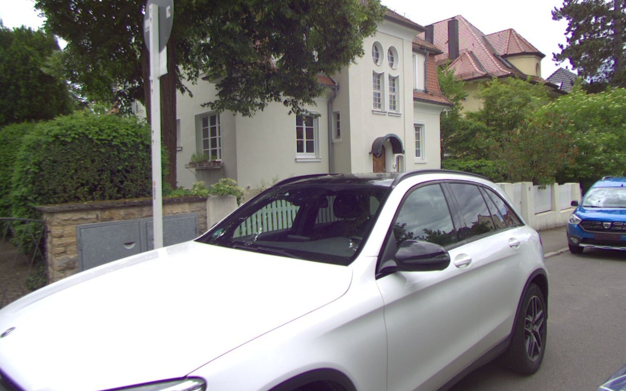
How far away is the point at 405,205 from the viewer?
251cm

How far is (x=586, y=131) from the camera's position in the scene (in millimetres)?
19967

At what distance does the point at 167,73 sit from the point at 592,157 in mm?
20202

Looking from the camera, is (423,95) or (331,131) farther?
(423,95)

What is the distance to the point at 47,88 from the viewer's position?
40.3 ft

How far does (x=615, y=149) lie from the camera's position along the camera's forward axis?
19.1 meters

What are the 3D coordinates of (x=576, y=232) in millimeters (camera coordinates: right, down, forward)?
(5964, 799, 9906)

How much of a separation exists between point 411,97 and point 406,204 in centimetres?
1663

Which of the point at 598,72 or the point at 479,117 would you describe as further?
the point at 598,72

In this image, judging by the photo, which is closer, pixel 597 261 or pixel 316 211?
pixel 316 211

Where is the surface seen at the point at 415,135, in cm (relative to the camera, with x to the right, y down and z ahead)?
(447, -255, 1845)

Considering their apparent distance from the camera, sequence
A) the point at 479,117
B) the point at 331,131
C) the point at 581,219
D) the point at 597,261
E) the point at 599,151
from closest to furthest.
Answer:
the point at 597,261, the point at 581,219, the point at 331,131, the point at 599,151, the point at 479,117

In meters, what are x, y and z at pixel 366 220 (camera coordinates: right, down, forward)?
(0.57, 0.26, 4.54)

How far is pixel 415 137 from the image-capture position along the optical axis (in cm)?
1842

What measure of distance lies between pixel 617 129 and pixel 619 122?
192 centimetres

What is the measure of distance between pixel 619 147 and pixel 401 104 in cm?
1110

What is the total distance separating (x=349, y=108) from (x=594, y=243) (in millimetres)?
8645

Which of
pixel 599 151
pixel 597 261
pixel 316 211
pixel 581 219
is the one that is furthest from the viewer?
pixel 599 151

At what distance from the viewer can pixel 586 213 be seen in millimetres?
9810

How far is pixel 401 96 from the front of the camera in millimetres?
17757

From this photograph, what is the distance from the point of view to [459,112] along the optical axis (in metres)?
23.7

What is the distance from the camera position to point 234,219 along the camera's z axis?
319 cm

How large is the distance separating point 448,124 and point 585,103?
20.1 ft
